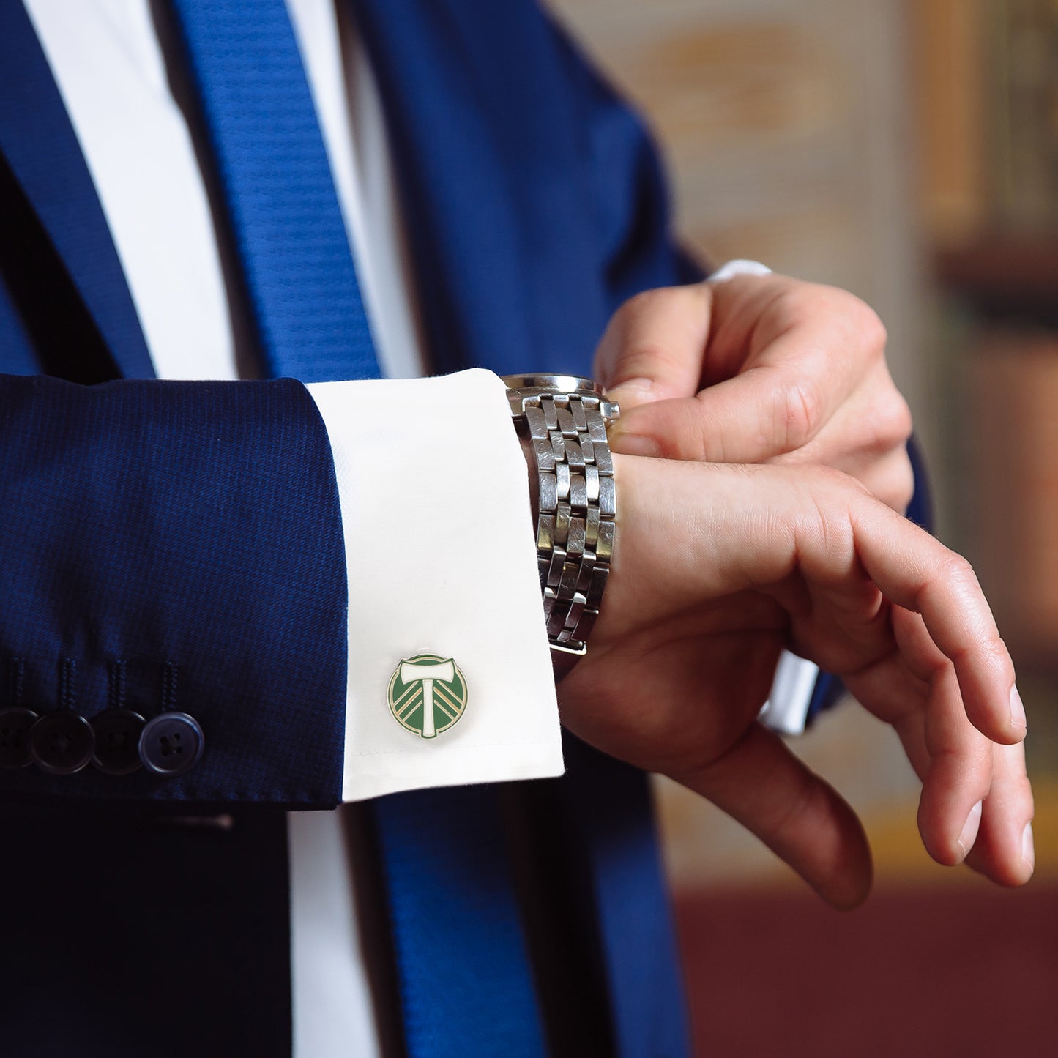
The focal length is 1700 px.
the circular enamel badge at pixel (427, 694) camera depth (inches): 15.1
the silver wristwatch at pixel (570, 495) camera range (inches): 15.5
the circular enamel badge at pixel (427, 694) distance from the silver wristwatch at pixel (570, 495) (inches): 2.2
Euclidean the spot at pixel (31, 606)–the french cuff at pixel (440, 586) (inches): 3.5
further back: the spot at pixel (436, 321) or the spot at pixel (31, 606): spot at pixel (436, 321)
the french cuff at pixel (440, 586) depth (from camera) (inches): 15.2
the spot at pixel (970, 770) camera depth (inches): 15.3
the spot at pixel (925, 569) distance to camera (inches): 15.2
